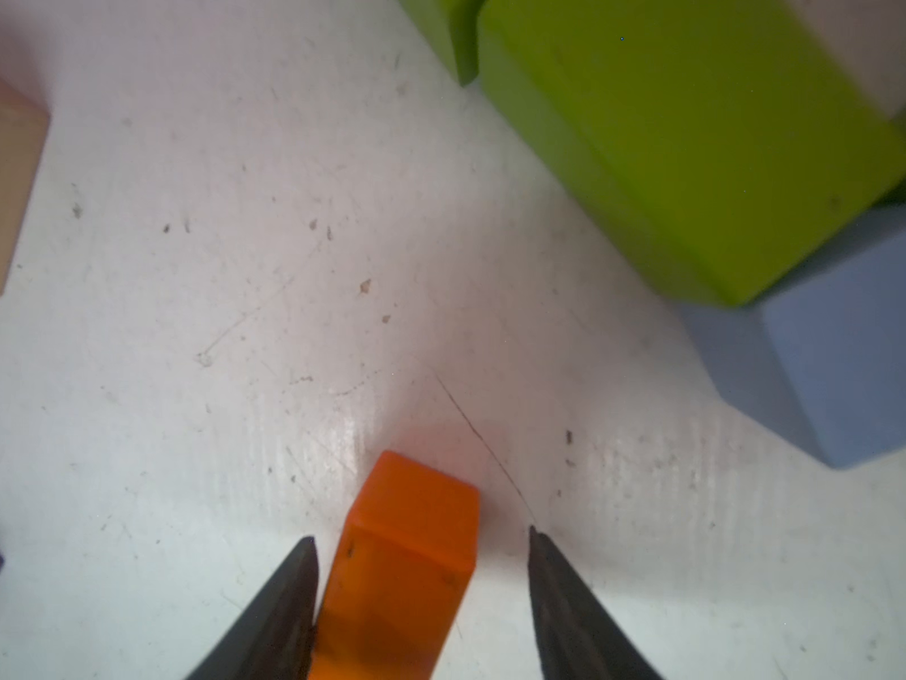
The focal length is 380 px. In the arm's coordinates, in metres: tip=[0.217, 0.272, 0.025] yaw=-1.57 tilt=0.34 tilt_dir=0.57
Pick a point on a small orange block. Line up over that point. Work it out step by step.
Small orange block: pixel (407, 565)
Where the gripper would land: (430, 557)
Gap right in the picture ≈ -0.002 m
Gap up in the picture ≈ 0.009 m, ignoring height (the point only appears below the landing spot because of the viewpoint)
Picture right, in the arm's axes = (cos(yaw), sin(yaw)) = (cos(-1.57), sin(-1.57)) = (0.001, -1.000)
Picture up, in the arm's axes = (-sin(yaw), cos(yaw)) = (1.000, 0.001)
Move = gap right * picture right + gap up * picture up = -0.002 * (0.001, -1.000) + 0.009 * (1.000, 0.001) = (0.009, 0.002) m
New position = tip + move = (0.217, 0.272) + (0.009, 0.002) = (0.226, 0.274) m
Length of the move = sqrt(0.009^2 + 0.002^2) = 0.009 m
Lined up before moving (within 0.02 m)? 0.009 < 0.02, so yes
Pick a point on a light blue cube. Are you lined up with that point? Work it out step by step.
Light blue cube: pixel (872, 329)
Where the gripper would land: (430, 557)
Gap right in the picture ≈ 0.074 m
Gap up in the picture ≈ 0.058 m
Picture right, in the arm's axes = (cos(yaw), sin(yaw)) = (cos(-1.57), sin(-1.57)) = (0.001, -1.000)
Picture up, in the arm's axes = (-sin(yaw), cos(yaw)) = (1.000, 0.001)
Move = gap right * picture right + gap up * picture up = 0.074 * (0.001, -1.000) + 0.058 * (1.000, 0.001) = (0.058, -0.074) m
New position = tip + move = (0.217, 0.272) + (0.058, -0.074) = (0.275, 0.198) m
Length of the move = sqrt(0.058^2 + (-0.074)^2) = 0.094 m
Lined up (within 0.02 m)? 0.094 >= 0.02, so no
